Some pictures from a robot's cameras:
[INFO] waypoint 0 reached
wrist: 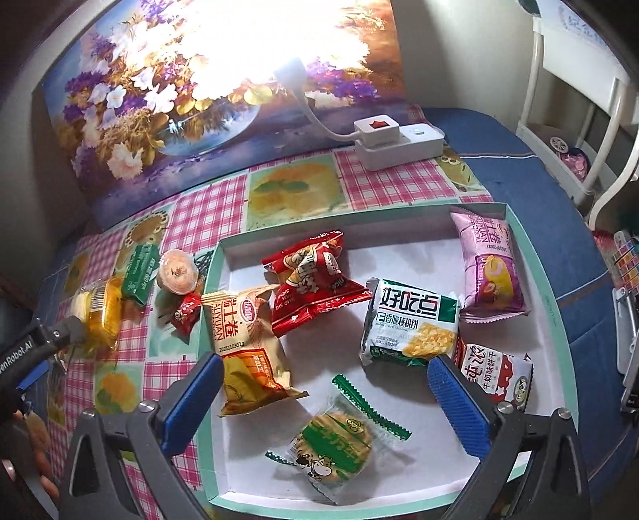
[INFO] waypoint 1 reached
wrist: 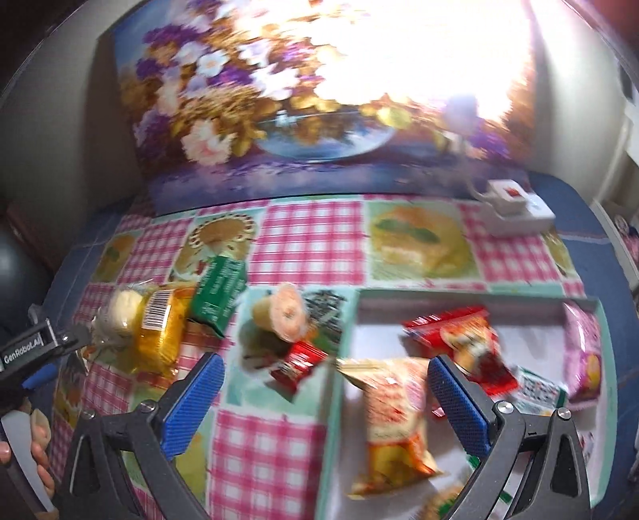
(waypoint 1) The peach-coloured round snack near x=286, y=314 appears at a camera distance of 19.2cm.
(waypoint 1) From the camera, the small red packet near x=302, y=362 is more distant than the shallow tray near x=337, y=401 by 3.6cm.
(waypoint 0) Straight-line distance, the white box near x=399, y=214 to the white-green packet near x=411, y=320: 9.9cm.
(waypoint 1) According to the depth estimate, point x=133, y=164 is 38.9cm from the camera.
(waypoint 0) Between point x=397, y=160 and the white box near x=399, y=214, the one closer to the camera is the white box near x=399, y=214.
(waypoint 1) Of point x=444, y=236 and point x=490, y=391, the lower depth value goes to point x=490, y=391.
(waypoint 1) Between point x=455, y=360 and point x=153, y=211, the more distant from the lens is point x=153, y=211.
